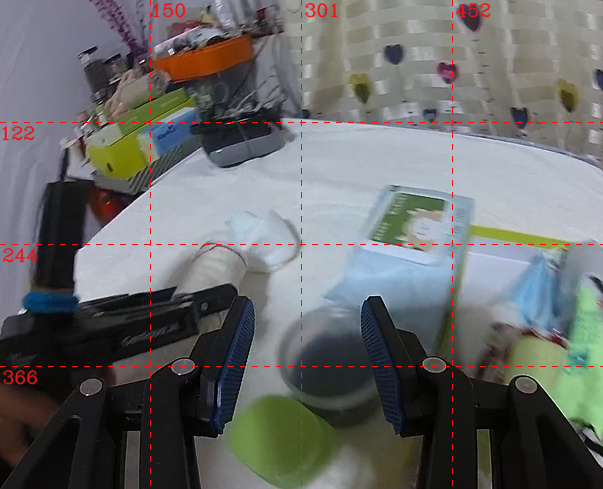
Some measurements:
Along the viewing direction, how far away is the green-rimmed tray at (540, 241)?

235 millimeters

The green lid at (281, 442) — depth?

144 millimeters

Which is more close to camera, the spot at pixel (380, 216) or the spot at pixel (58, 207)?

The spot at pixel (58, 207)

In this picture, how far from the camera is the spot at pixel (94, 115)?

799 millimeters

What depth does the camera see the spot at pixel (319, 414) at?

168 millimeters

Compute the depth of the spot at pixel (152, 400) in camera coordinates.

65 millimeters

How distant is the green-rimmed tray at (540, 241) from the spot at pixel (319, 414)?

243 millimeters

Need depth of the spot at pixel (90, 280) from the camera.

374 millimeters

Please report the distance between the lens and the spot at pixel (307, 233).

361 millimeters

